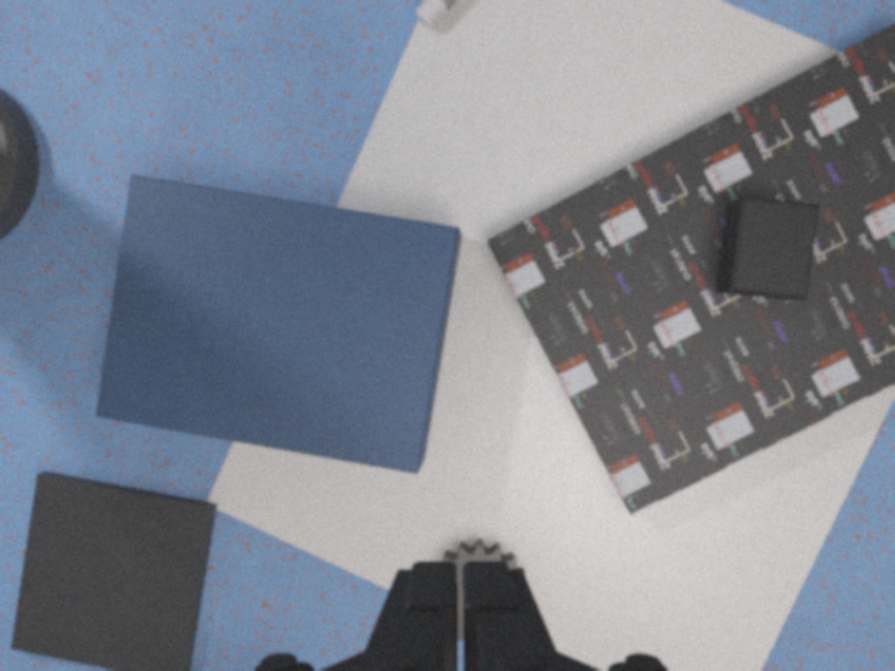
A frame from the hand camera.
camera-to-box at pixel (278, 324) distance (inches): 13.0
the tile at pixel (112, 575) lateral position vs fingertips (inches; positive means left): +6.6
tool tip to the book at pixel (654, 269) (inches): 9.3
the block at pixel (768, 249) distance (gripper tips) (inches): 9.2
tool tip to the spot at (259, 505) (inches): 10.0
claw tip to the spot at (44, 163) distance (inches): 13.2
